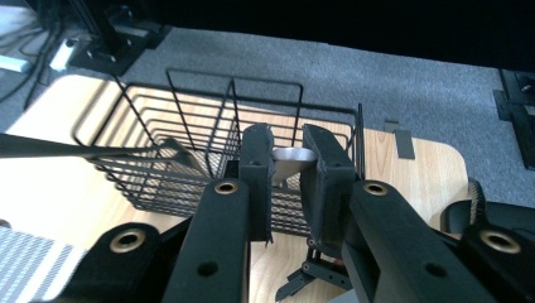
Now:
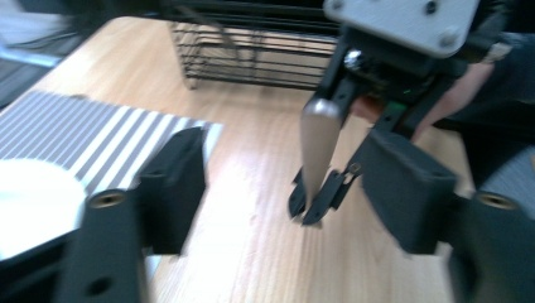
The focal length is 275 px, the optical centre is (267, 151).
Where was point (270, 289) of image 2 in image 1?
out of view
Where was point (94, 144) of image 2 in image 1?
out of view
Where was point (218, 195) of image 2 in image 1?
out of view
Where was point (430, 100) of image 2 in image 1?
moved
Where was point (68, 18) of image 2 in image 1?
[33, 10]
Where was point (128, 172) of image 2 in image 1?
out of view
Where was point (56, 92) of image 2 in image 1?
out of view
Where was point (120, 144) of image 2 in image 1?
out of view
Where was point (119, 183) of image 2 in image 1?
out of view
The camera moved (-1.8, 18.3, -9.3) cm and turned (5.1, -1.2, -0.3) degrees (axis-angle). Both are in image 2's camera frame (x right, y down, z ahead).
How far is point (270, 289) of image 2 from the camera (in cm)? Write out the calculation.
Match in image 1: out of view, so can't triangulate
Depth ≈ 23.6 cm
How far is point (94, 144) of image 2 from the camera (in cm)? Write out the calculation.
Match in image 1: out of view, so can't triangulate
Depth ≈ 33.6 cm
